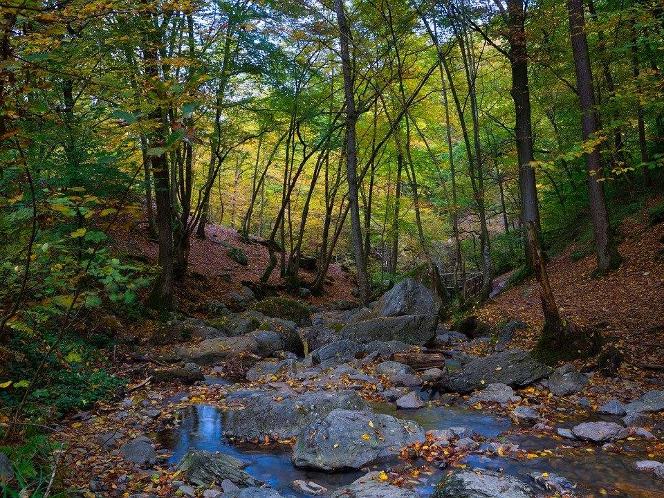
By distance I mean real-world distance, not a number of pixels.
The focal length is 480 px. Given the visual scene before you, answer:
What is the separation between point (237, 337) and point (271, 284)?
961 cm

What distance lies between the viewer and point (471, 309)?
12.9 m

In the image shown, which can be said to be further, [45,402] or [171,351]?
[171,351]

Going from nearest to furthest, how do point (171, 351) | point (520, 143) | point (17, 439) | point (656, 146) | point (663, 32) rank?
1. point (17, 439)
2. point (663, 32)
3. point (171, 351)
4. point (520, 143)
5. point (656, 146)

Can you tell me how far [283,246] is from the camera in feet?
69.6

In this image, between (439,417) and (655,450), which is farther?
(439,417)

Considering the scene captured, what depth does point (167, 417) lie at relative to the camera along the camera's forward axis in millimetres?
6161

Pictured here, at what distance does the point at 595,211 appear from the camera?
38.2 feet

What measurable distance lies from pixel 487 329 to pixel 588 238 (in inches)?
249

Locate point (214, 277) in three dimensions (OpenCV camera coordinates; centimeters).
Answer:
(-417, 102, 1748)

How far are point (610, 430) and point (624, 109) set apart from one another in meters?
8.55

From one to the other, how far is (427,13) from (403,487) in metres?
13.0

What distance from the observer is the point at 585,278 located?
12219 mm

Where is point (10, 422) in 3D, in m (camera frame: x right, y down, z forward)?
(-1.93, 1.05, 3.03)

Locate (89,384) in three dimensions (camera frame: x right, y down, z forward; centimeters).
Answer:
(-314, 176, 648)

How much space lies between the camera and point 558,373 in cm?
680

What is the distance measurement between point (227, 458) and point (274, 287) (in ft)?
49.2

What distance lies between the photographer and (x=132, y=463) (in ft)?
14.9

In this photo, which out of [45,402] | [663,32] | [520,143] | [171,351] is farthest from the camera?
[520,143]

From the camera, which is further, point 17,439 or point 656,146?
point 656,146

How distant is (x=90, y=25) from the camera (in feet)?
24.0

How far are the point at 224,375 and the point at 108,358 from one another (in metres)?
1.89

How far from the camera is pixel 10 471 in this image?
9.96ft
